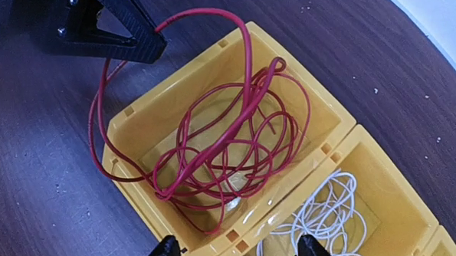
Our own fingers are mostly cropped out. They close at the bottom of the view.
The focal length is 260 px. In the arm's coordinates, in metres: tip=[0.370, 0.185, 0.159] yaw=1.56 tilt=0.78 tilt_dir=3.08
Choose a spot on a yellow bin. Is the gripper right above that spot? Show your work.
Yellow bin: at (142, 131)
Going straight down, the gripper lands at: (233, 233)
Offset right in the image ≈ -0.074 m
Offset up in the image ≈ 0.077 m
Image right, in the arm's axes = (cos(yaw), sin(yaw)) = (cos(1.56), sin(1.56)) = (0.011, 1.000)
Image up, in the arm's axes = (-sin(yaw), cos(yaw)) = (-1.000, 0.011)
Move = offset right × image right + offset up × image up = -0.074 × (0.011, 1.000) + 0.077 × (-1.000, 0.011) = (-0.078, -0.073) m
Goal = tip + move = (0.370, 0.185) + (-0.078, -0.073) = (0.292, 0.112) m
Distance to move = √((-0.078)² + (-0.073)²) = 0.107 m
Lined up (within 0.02 m)? 0.107 ≥ 0.02, so no
